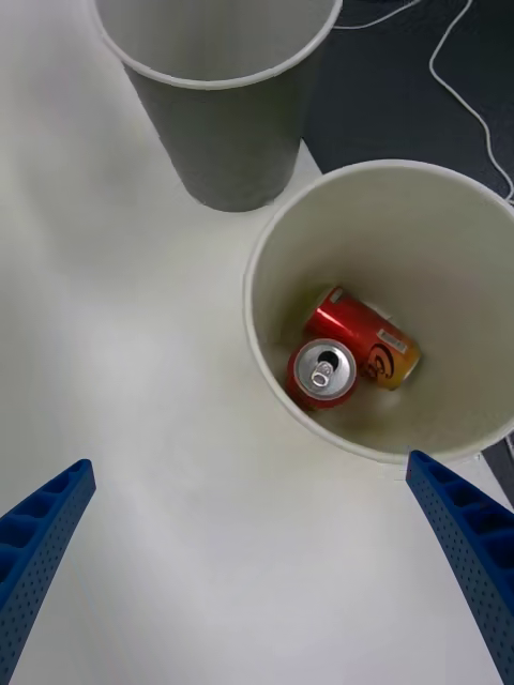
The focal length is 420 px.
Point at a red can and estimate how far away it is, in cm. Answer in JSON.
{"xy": [352, 364], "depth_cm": 36.4}
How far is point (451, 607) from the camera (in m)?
0.442
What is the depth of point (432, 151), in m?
0.622
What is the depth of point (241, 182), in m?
0.482
